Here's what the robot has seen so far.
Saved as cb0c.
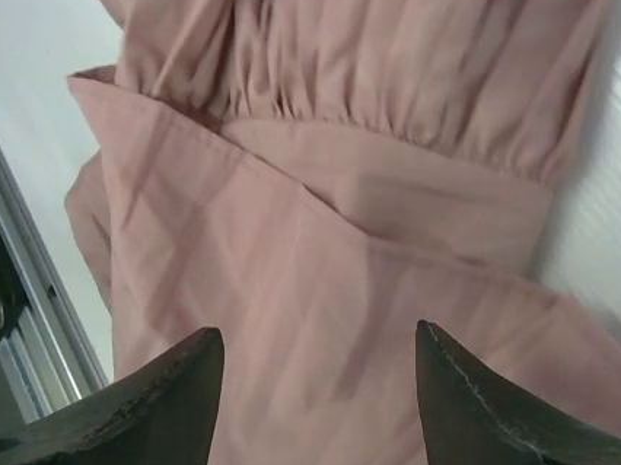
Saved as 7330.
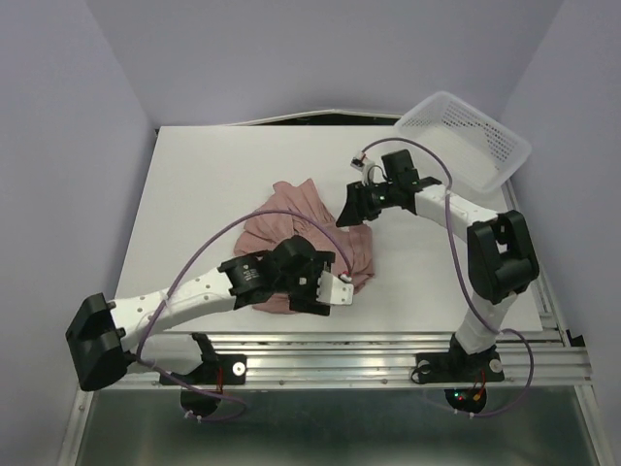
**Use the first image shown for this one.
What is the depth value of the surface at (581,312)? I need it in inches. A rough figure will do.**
About 7 inches.

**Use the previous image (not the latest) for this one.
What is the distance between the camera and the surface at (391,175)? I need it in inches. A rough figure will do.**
8 inches, roughly.

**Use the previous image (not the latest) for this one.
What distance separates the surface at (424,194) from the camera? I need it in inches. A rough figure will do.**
About 8 inches.

